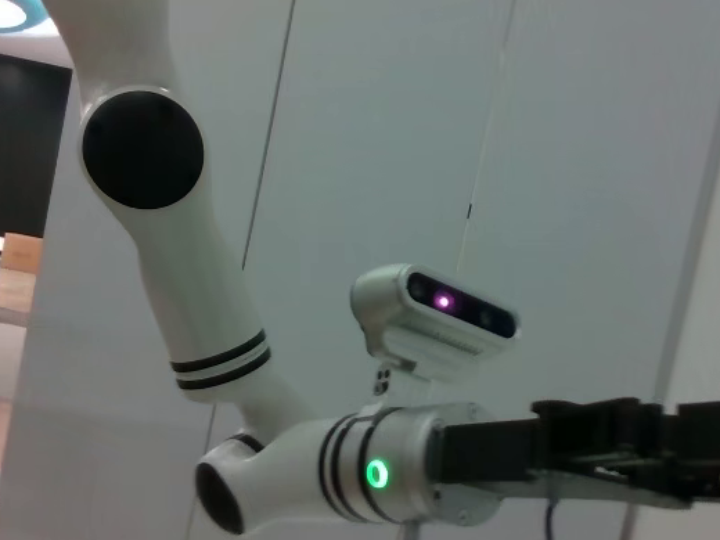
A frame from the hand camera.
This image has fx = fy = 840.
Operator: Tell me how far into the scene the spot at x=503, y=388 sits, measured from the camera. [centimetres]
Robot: Around 139.2 cm.
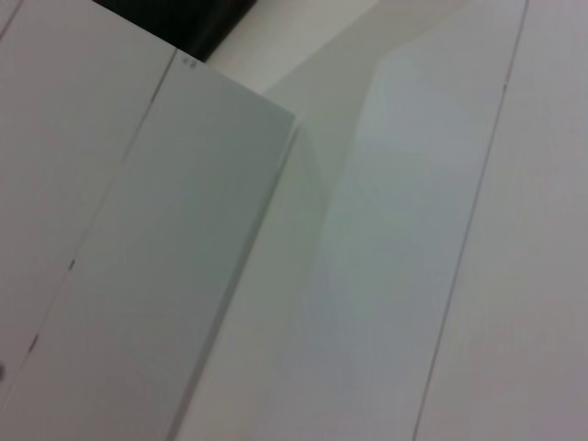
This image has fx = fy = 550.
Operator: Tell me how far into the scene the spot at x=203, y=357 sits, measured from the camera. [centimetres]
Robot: Around 136.5 cm.
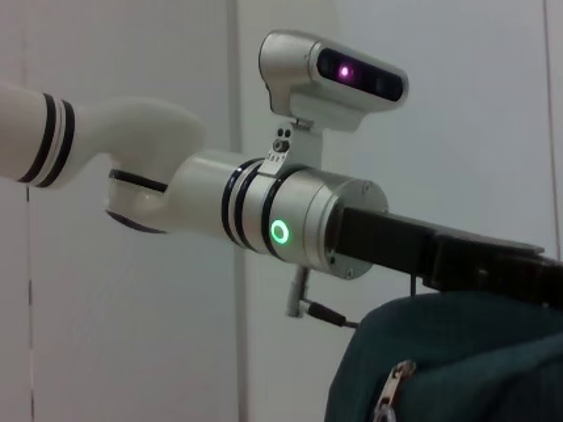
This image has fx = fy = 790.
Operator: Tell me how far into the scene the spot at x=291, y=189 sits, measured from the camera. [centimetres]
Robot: Around 44.5 cm.
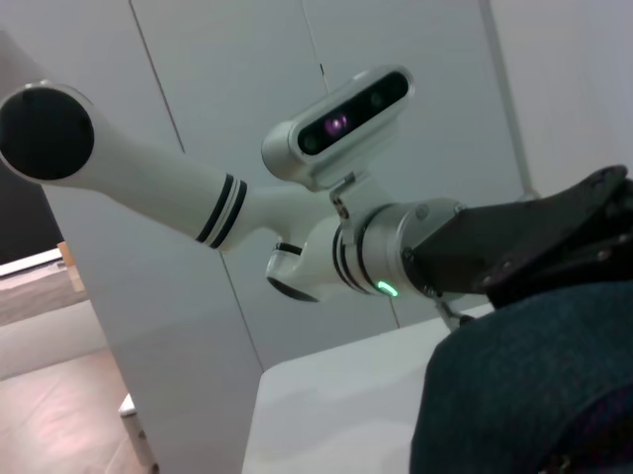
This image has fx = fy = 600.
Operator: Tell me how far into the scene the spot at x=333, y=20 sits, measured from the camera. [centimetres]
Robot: Around 130.0 cm.
